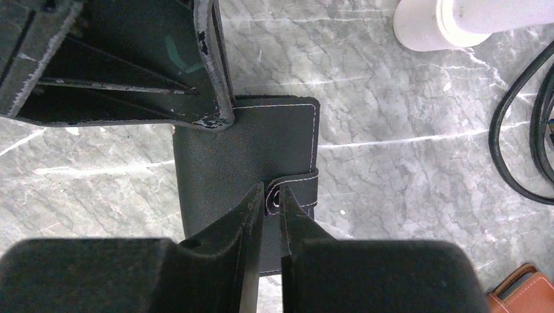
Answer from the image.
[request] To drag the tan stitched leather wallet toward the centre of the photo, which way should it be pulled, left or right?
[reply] Left.
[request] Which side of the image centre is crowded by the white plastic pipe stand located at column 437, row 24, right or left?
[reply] Right.
